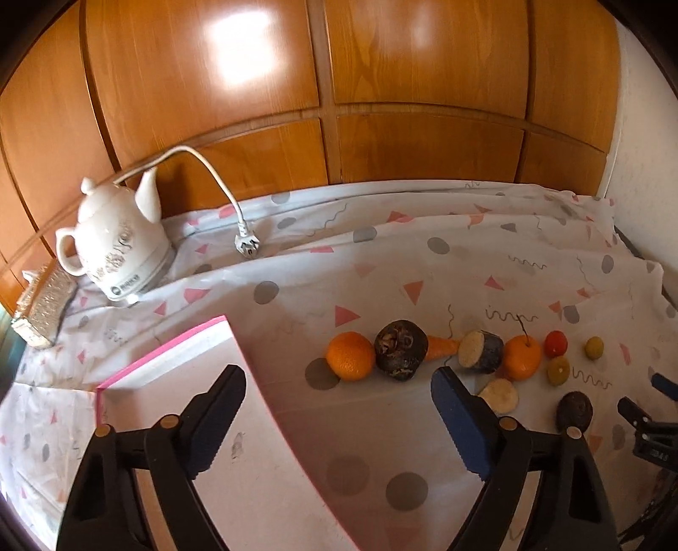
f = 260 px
additional distance the white kettle at pixel (117, 237) beyond the pink-edged white board at pixel (262, 455)	83 millimeters.
additional distance the point at (421, 314) beyond the cut dark radish at pixel (481, 351)	72 millimeters.
additional distance the point at (368, 140) beyond the red tomato at pixel (555, 343)	167 millimeters.
additional distance the point at (225, 345) beyond the dark round root at pixel (401, 350)	40 millimeters.
additional distance the point at (232, 117) beyond the point at (429, 363)	83 millimeters.
